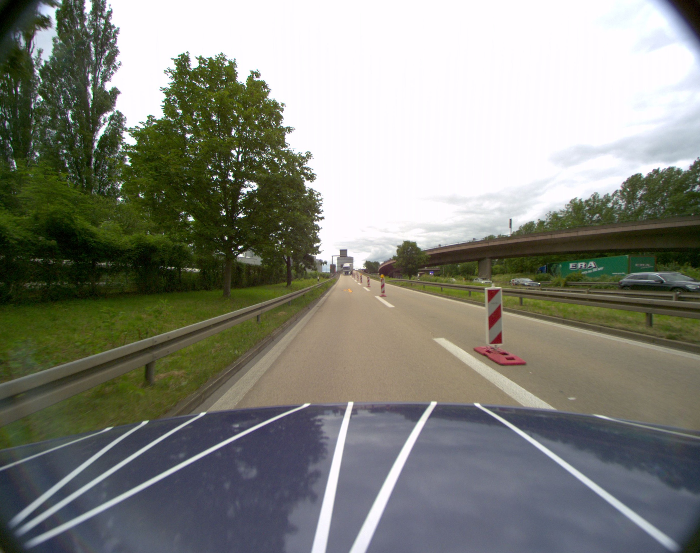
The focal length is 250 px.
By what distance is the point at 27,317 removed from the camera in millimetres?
6525

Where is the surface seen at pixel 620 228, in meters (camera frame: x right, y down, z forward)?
(37.92, -7.08, 34.63)

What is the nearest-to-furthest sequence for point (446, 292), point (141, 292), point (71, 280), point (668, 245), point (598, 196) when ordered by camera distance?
point (71, 280) < point (141, 292) < point (446, 292) < point (668, 245) < point (598, 196)

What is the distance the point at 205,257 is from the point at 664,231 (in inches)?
2254

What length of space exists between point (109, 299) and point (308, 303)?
8.62m

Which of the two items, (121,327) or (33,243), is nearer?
(121,327)

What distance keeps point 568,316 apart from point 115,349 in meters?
12.0

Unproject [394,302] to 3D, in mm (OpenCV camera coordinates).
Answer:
(2610, 1400, 15033)

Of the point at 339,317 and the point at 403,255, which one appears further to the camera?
the point at 403,255

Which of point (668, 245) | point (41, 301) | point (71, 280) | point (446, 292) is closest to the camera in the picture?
point (41, 301)

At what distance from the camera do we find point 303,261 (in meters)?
25.9

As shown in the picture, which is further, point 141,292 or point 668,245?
point 668,245

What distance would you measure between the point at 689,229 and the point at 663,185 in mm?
20295

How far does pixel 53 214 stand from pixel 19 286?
262cm

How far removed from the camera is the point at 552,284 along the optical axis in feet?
96.3

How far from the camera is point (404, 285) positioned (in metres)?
27.2

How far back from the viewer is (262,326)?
7.43 metres

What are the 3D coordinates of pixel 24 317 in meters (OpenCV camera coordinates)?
(-8.73, 1.01, 6.56)

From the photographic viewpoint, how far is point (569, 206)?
65488 mm

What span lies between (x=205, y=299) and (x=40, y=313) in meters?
5.52

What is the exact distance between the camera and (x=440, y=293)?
1709 cm

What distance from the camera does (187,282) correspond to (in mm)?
15977

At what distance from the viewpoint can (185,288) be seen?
15.7 meters
